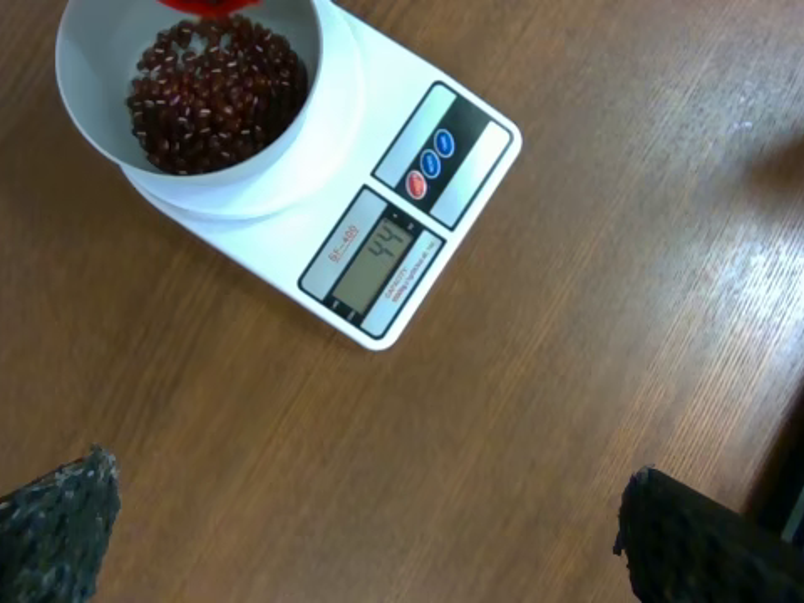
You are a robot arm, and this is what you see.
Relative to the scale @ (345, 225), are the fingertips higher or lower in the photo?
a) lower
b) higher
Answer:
a
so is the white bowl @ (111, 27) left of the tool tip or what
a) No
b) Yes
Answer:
b
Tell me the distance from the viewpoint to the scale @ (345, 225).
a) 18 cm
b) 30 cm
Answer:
b
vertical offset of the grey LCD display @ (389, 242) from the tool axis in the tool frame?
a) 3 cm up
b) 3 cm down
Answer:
b
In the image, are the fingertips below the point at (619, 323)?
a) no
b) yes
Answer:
b
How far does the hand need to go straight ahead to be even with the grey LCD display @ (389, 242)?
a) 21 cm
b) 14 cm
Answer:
a
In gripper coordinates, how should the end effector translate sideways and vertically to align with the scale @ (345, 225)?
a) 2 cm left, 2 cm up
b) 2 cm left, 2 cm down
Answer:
b
